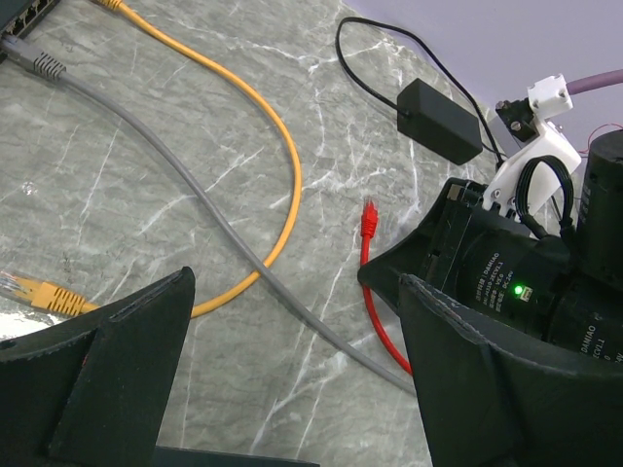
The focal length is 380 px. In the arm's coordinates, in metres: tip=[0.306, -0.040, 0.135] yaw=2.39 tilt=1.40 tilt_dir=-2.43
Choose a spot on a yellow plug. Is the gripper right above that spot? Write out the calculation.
Yellow plug: pixel (40, 294)
Spot straight below the gripper: (200, 340)
Error right in the picture ≈ -0.091 m
Error up in the picture ≈ 0.011 m
Picture right, in the arm's axes = (cos(yaw), sin(yaw)) = (cos(2.39), sin(2.39)) = (-0.731, 0.683)
Picture up, in the arm's axes = (-sin(yaw), cos(yaw)) = (-0.683, -0.731)
Move = error right × picture right + error up × picture up = -0.091 × (-0.731, 0.683) + 0.011 × (-0.683, -0.731) = (0.059, -0.070) m
New position = tip + move = (0.306, -0.040) + (0.059, -0.070) = (0.365, -0.110) m
Distance to move = √(0.059² + (-0.070)²) = 0.092 m
Lined up (within 0.02 m)? 0.092 ≥ 0.02, so no
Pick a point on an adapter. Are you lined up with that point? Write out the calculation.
Adapter: pixel (431, 119)
Spot straight below the gripper: (200, 340)
Error right in the picture ≈ 0.207 m
Error up in the picture ≈ 0.260 m
Picture right, in the arm's axes = (cos(yaw), sin(yaw)) = (cos(2.39), sin(2.39)) = (-0.731, 0.683)
Picture up, in the arm's axes = (-sin(yaw), cos(yaw)) = (-0.683, -0.731)
Move = error right × picture right + error up × picture up = 0.207 × (-0.731, 0.683) + 0.260 × (-0.683, -0.731) = (-0.329, -0.049) m
New position = tip + move = (0.306, -0.040) + (-0.329, -0.049) = (-0.023, -0.089) m
Distance to move = √((-0.329)² + (-0.049)²) = 0.333 m
Lined up (within 0.02 m)? 0.333 ≥ 0.02, so no
